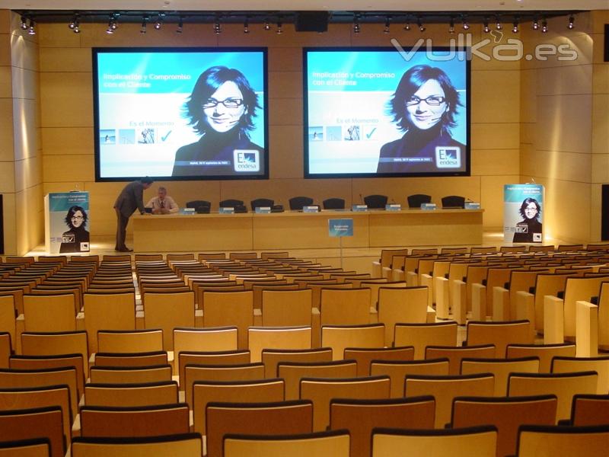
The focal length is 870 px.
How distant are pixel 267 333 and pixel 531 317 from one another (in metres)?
3.38

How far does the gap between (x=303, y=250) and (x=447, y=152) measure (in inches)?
169

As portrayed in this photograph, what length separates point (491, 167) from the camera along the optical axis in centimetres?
2002

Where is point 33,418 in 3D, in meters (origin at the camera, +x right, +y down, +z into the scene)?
(-1.16, 0.81, 3.70)

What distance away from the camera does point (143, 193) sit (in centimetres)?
1867

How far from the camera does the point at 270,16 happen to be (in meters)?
17.8

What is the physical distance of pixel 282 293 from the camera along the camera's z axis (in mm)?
7711

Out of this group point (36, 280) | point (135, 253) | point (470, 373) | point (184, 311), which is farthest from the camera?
point (135, 253)

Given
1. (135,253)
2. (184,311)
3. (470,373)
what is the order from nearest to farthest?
(470,373), (184,311), (135,253)

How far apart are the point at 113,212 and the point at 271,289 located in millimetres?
11856

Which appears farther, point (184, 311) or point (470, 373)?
point (184, 311)

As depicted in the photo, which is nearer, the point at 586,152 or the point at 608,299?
the point at 608,299

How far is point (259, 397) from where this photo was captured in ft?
14.1

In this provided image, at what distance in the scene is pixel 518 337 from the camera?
256 inches

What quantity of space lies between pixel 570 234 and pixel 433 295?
26.7ft

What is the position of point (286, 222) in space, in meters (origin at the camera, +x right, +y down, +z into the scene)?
(-0.34, -0.11, 16.67)

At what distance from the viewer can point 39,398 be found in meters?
4.24

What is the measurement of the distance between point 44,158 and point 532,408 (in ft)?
54.2

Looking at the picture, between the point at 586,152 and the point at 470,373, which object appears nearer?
the point at 470,373

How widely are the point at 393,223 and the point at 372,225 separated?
40cm

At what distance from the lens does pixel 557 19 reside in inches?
698

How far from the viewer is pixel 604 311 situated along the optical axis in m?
7.72

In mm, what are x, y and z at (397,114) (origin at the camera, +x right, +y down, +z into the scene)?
(2005, -2447, 18672)
